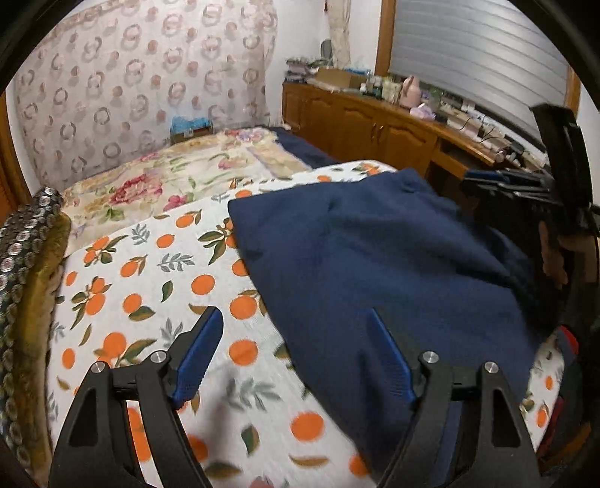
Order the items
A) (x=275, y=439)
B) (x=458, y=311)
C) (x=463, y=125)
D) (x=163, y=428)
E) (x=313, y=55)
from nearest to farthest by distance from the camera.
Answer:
(x=163, y=428) → (x=275, y=439) → (x=458, y=311) → (x=463, y=125) → (x=313, y=55)

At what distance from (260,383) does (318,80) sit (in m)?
1.896

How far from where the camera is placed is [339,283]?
167 millimetres

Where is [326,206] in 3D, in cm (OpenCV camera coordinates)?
(3.0, -4.2, 20.9)

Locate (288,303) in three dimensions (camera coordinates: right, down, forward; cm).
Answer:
(-0.3, 3.6, 16.1)

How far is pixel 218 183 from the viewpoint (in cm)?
76.3

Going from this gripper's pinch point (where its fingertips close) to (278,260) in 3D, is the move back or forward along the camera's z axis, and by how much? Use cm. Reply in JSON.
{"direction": "forward", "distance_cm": 4.9}

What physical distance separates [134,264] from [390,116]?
1.389 metres

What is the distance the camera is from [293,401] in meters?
0.128

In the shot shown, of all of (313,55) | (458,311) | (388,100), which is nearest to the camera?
(458,311)

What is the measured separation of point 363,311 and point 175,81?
194.4cm

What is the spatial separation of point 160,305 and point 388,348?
0.562 ft

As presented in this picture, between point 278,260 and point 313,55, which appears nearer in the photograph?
point 278,260

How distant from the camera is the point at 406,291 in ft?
0.526

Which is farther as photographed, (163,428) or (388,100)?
(388,100)

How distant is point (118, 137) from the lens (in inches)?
47.96

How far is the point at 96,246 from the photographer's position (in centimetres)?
19.9

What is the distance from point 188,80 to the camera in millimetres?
1270

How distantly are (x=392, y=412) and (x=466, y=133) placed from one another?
61.31 inches

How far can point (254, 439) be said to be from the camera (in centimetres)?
10.7

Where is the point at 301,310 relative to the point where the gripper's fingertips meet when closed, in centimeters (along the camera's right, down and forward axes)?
(0.5, 0.5, 2.6)

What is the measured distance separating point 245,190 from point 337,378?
22.6cm

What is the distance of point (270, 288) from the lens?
171 mm

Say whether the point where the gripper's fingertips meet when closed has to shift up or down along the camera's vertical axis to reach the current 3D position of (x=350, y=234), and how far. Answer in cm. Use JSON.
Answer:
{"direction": "up", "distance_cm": 5.0}

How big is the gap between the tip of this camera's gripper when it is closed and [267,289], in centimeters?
4.6

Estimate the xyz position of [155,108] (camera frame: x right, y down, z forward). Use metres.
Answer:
(-1.054, -1.092, 1.267)

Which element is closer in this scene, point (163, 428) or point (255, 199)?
point (163, 428)
